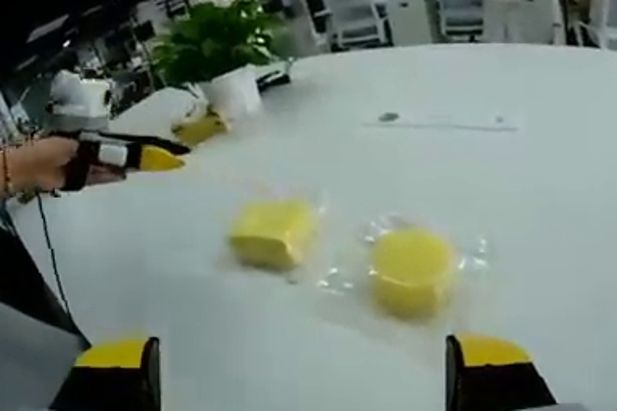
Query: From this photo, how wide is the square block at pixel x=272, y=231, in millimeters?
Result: 96mm.
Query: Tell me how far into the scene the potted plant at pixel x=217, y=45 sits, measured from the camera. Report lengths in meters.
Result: 0.752m.
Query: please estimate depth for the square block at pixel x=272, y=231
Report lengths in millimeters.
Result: 377mm.
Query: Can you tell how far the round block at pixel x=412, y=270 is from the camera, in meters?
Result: 0.279m.
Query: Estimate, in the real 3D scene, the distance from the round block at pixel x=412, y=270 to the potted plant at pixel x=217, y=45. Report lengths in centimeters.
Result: 70.2cm.
